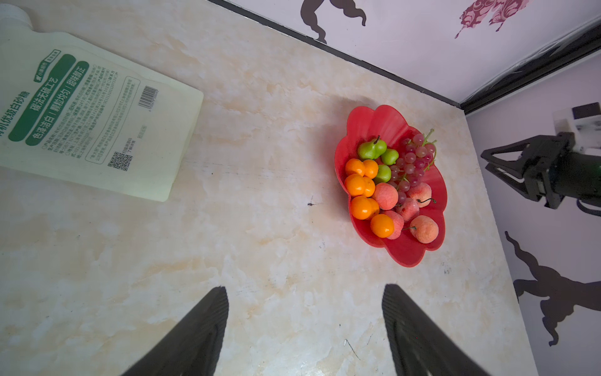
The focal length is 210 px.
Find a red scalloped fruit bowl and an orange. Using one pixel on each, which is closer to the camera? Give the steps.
Red scalloped fruit bowl: at (368, 123), depth ≈ 37.7 cm
Orange: at (382, 225), depth ≈ 30.8 cm
Compare the depths: 30.8 < 37.7
Closer: orange
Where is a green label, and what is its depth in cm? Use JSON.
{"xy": [59, 101], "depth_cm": 19.9}
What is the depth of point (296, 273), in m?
0.278
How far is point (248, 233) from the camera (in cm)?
26.3
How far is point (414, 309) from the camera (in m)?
0.076
